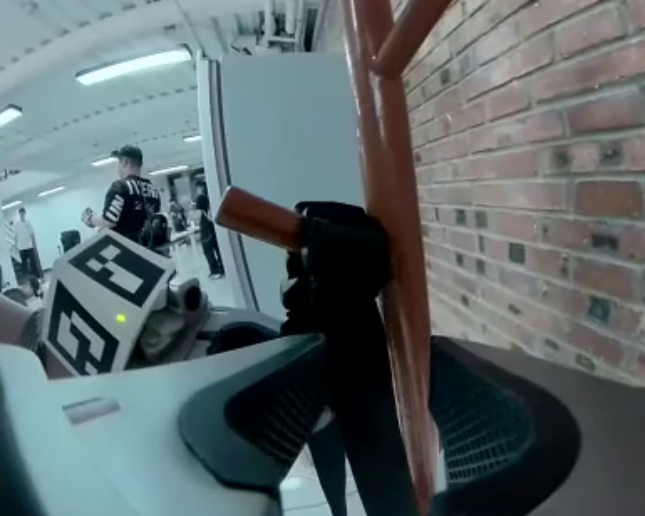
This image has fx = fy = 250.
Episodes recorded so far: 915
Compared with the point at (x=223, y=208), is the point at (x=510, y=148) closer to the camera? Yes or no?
no

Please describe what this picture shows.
The picture shows a close view of gripper jaws near a reddish-brown post with a black strap, beside a wall in a bright indoor room where several people are standing.

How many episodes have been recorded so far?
A total of 915 episodes have been recorded so far.

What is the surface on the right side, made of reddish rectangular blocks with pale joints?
A brick wall

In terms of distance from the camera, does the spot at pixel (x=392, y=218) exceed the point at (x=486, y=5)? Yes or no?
no

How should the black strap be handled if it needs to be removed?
Loosen it gently before pulling

